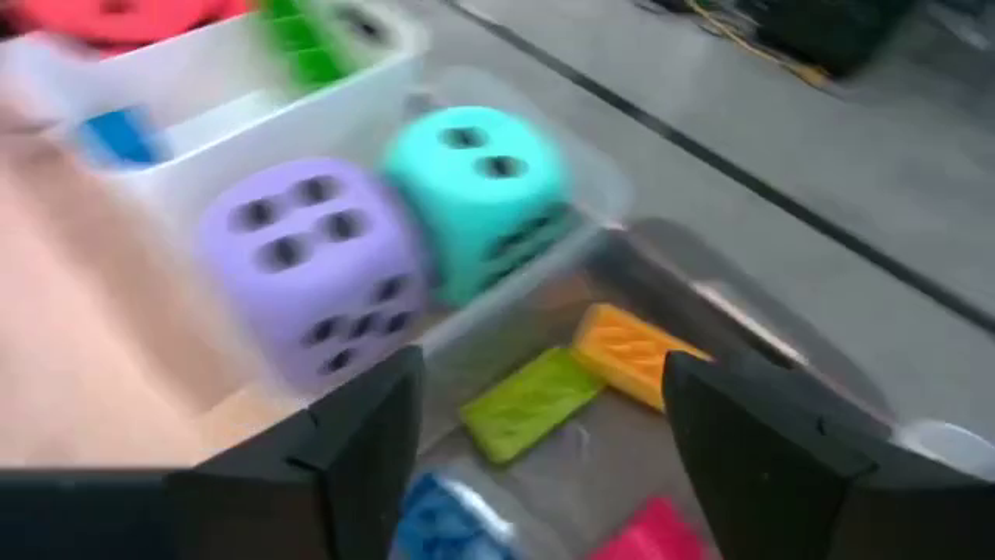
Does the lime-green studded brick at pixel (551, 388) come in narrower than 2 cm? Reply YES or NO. NO
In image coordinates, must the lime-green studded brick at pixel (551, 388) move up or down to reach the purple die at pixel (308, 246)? up
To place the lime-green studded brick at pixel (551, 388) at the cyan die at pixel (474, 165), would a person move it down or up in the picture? up
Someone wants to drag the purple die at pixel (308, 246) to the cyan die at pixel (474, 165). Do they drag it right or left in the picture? right
